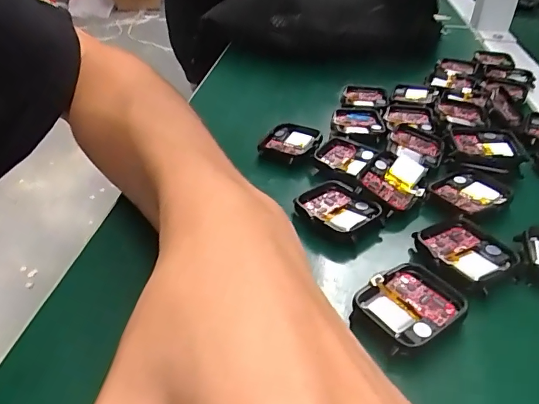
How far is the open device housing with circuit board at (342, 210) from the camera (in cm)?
25.3
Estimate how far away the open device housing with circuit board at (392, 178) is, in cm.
27.1
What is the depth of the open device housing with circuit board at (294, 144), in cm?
31.4
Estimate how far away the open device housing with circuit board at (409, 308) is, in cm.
19.8
